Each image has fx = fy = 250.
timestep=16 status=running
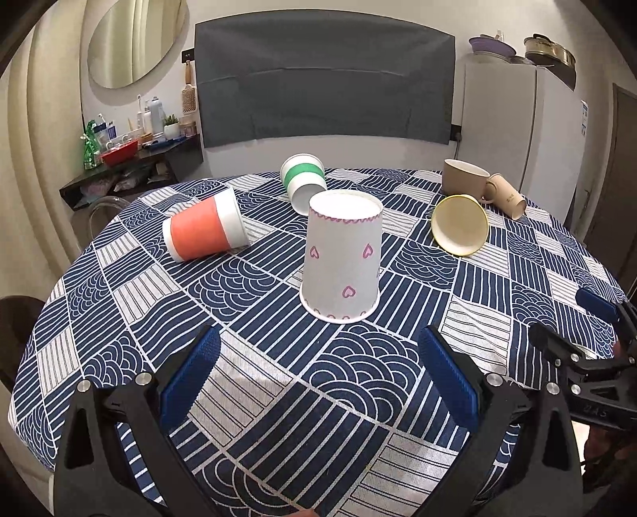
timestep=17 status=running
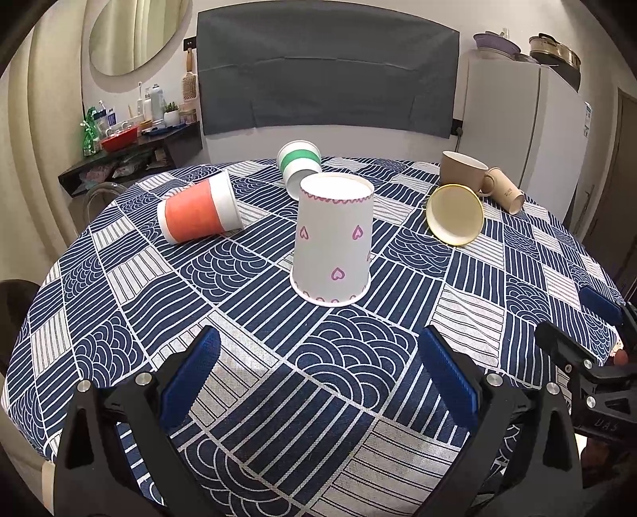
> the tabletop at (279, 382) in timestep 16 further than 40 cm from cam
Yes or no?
no
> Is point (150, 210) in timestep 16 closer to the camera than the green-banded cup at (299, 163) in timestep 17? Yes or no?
no
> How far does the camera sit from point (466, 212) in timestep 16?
25.0 cm
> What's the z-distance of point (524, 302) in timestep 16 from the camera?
20.0 cm
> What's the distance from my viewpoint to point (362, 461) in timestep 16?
10.6 cm
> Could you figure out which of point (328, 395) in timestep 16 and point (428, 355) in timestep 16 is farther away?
point (328, 395) in timestep 16
